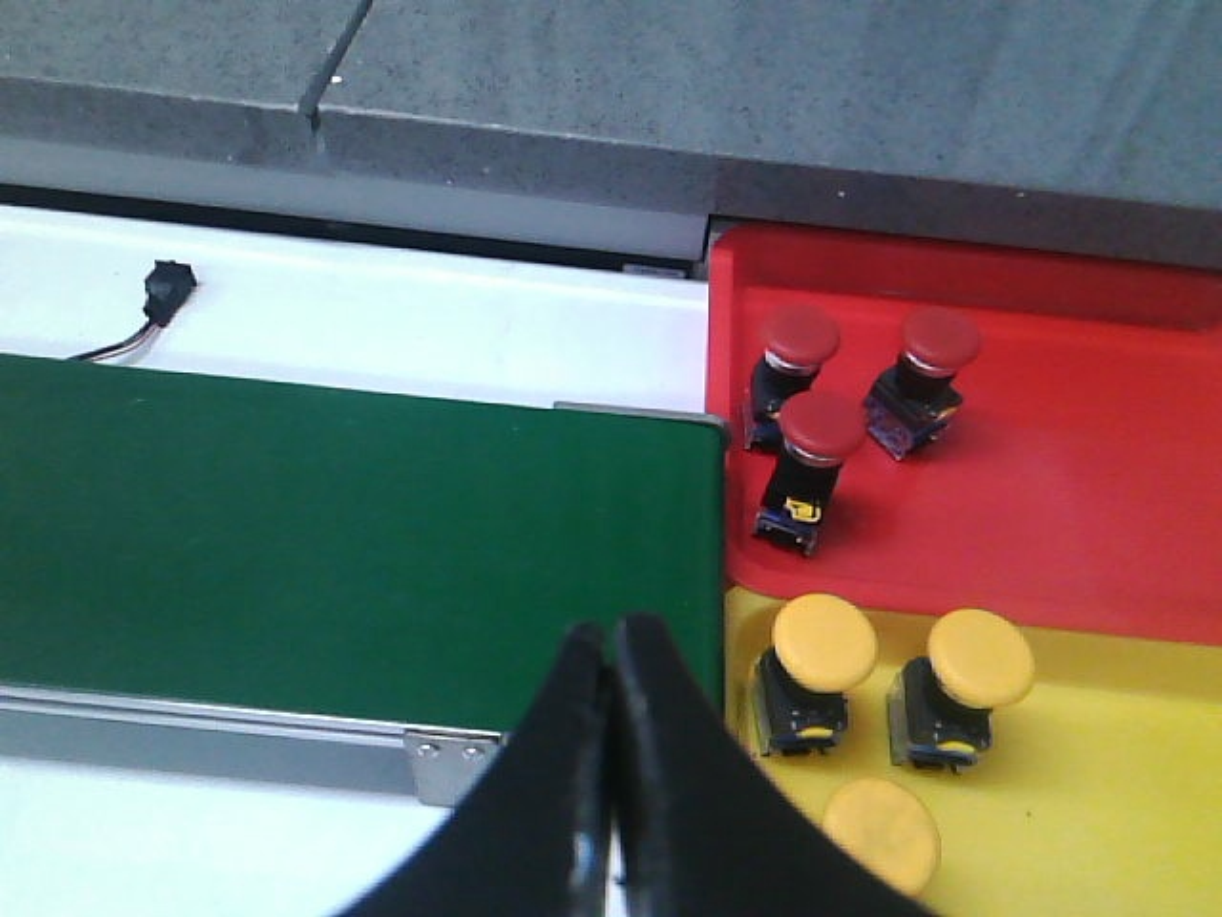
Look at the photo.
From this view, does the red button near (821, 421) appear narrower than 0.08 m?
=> Yes
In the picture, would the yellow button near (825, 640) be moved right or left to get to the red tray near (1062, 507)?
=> Right
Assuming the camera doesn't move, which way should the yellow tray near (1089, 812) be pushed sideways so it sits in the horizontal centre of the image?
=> Left
